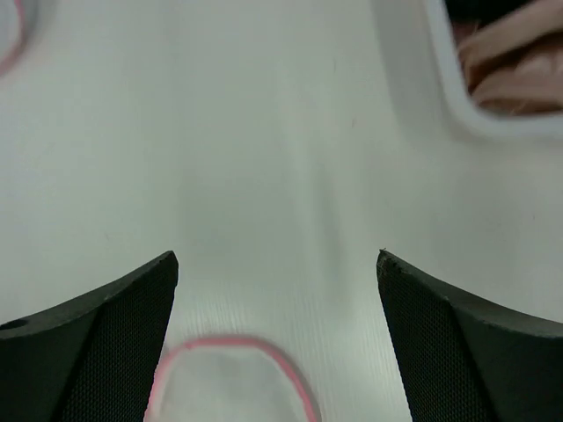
The 3D distance between pixel (106, 258) and pixel (290, 333) comes to 19.3cm.
From where the picture was taken, pixel (49, 349) is about 6.7cm away.
The camera is separated from pixel (311, 348) by 29.8cm.
Seen from the camera, of pixel (487, 127) and pixel (285, 15) the further one is pixel (285, 15).
The distance of pixel (285, 15) from pixel (487, 127) is about 23.4cm.
From the lens, pixel (106, 258) is about 33.7cm away.
The distance between the lens and pixel (312, 178) is 32.7cm.
From where the picture was taken, pixel (290, 333) is about 30.2cm away.
